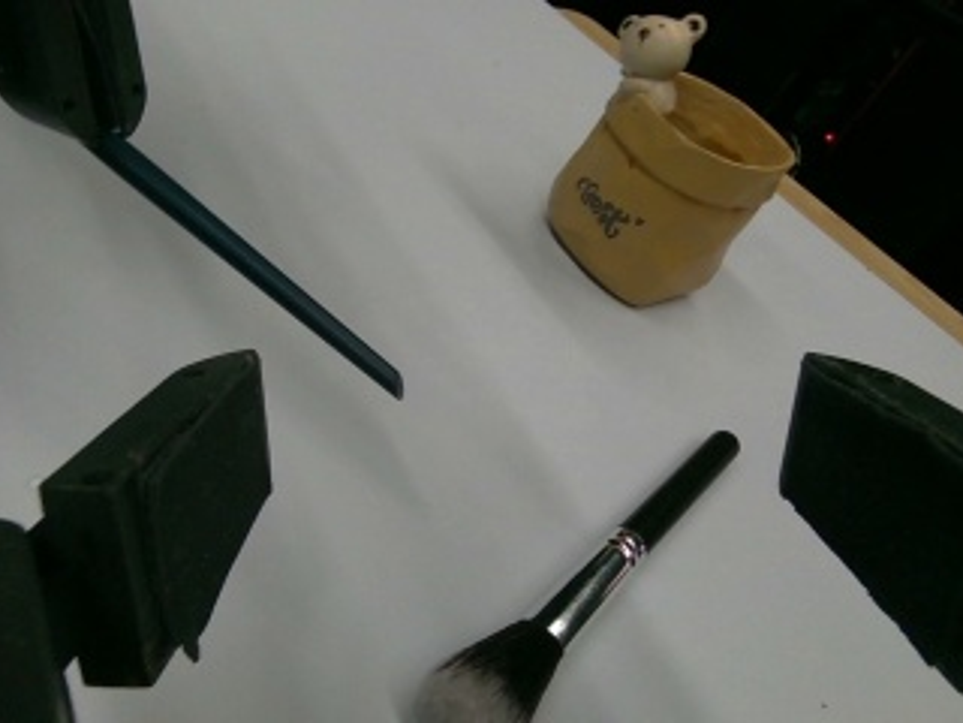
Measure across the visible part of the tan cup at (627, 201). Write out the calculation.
Physical size: about 10.1 cm
Endpoints: (579, 267), (715, 86)
Size in pixels = sqrt((715 - 579)^2 + (267 - 86)^2) = 226 px
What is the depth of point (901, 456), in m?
0.075
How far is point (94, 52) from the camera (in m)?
0.151
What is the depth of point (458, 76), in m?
0.403
